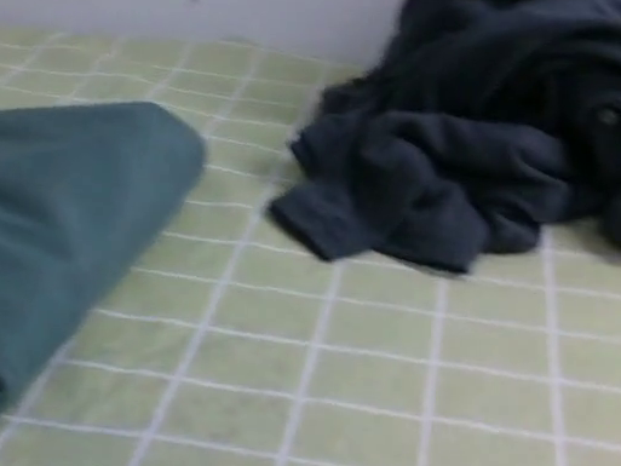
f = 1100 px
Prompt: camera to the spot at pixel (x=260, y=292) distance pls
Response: 0.477 m

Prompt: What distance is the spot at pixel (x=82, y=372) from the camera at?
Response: 0.410 m

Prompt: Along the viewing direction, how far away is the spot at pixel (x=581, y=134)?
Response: 0.558 m

